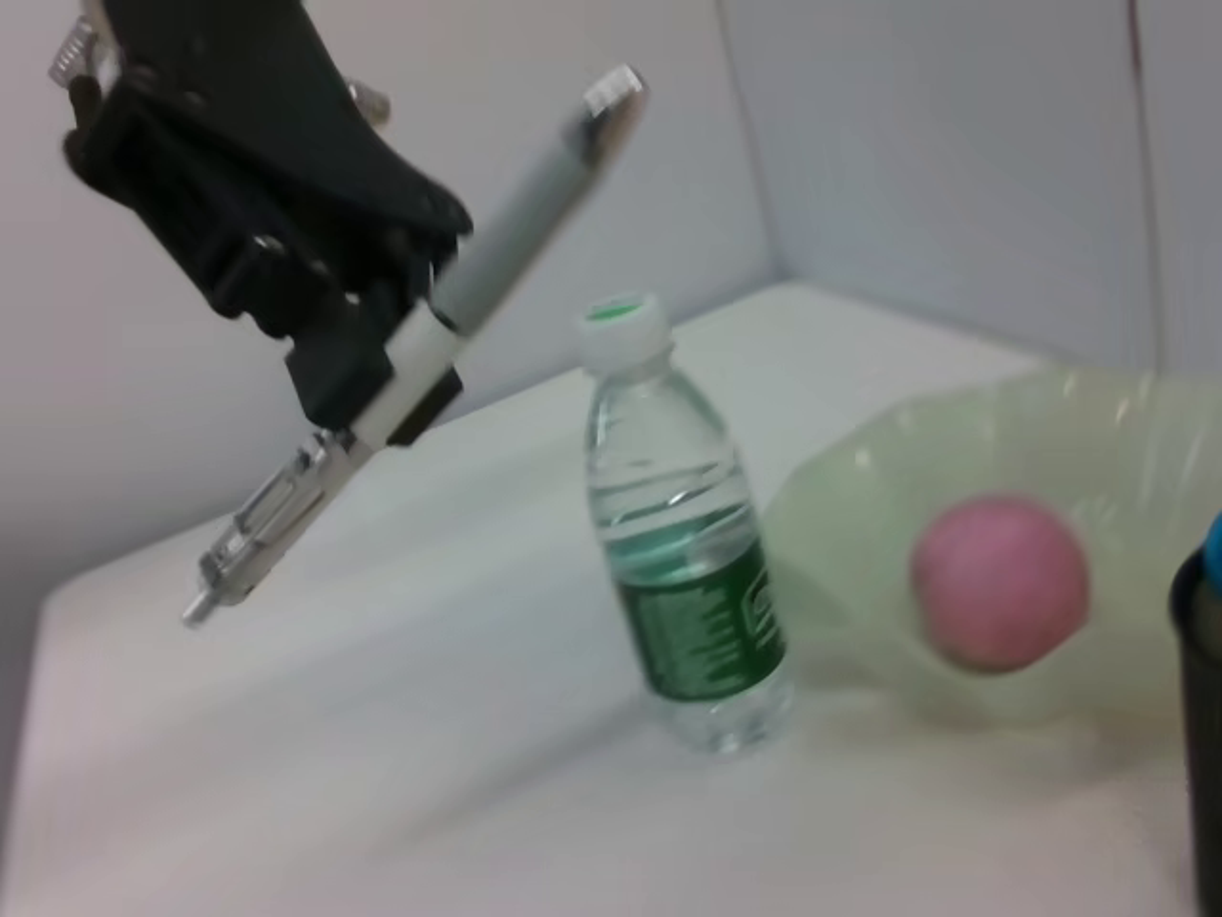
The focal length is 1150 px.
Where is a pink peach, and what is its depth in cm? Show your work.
Location: (997, 585)
Opposite edges: (919, 605), (1084, 559)
Size in pixels = sqrt((1084 - 919)^2 + (605 - 559)^2) = 171 px
Actual size ≈ 6.2 cm
Depth = focal length * actual size / size in pixels = 1150 * 6.2 / 171 = 41.7 cm
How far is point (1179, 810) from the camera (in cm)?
36.9
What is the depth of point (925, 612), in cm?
45.0
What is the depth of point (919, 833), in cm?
39.0
